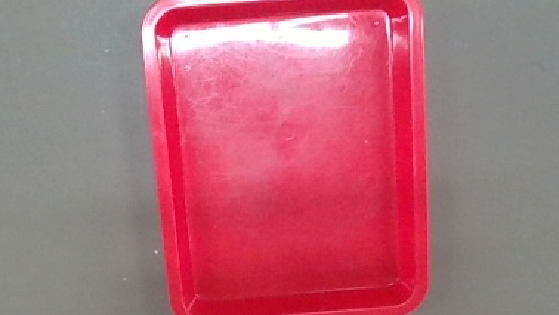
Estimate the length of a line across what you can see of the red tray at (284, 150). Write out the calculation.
Physical span ≈ 26.7 cm
Edges: (155, 165), (426, 145)
Span in the image = √((426 − 155)² + (165 − 145)²) = 272 px
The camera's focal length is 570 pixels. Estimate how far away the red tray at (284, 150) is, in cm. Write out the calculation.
Depth = focal length × physical span ÷ span in the image = 570 × 26.7 ÷ 272 = 56.0 cm
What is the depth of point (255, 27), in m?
0.56
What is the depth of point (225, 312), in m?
0.59
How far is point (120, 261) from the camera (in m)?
0.60
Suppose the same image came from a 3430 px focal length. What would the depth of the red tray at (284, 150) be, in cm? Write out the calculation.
Depth = focal length × physical span ÷ span in the image = 3430 × 26.7 ÷ 272 = 336.7 cm
